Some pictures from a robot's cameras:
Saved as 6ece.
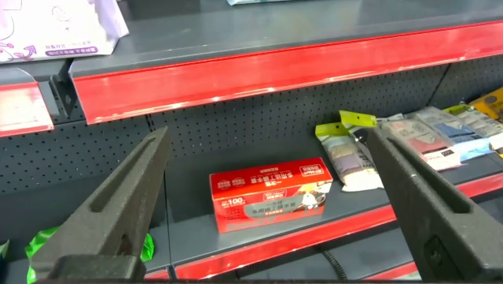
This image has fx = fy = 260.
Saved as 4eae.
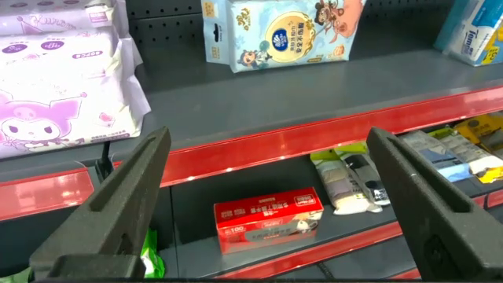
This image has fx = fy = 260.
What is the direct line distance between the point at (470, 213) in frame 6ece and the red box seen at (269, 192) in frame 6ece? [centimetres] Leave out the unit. 41.5
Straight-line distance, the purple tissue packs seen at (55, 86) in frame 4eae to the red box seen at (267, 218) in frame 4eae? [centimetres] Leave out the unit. 43.7
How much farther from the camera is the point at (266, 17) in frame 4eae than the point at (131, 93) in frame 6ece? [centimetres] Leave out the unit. 13.1
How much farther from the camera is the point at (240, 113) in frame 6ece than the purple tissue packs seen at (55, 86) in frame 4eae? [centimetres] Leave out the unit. 45.6
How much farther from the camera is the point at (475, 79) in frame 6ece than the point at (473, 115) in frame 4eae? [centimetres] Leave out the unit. 42.5
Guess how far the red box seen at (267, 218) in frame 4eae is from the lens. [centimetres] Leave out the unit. 55.1
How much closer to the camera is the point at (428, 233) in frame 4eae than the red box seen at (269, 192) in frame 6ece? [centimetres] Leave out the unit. 40.5
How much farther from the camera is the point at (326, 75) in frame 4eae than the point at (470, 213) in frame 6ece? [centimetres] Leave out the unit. 32.7
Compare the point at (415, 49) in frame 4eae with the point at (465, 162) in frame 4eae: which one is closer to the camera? point at (415, 49) in frame 4eae
